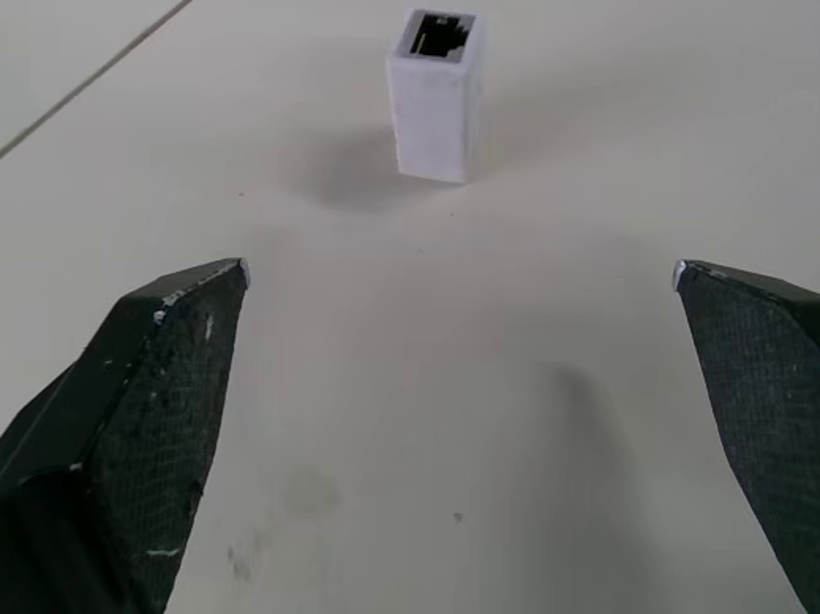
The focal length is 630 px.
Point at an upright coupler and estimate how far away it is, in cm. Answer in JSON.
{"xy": [435, 93], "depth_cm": 12.5}
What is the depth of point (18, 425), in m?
0.062
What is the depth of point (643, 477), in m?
0.104
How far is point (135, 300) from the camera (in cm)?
7.5
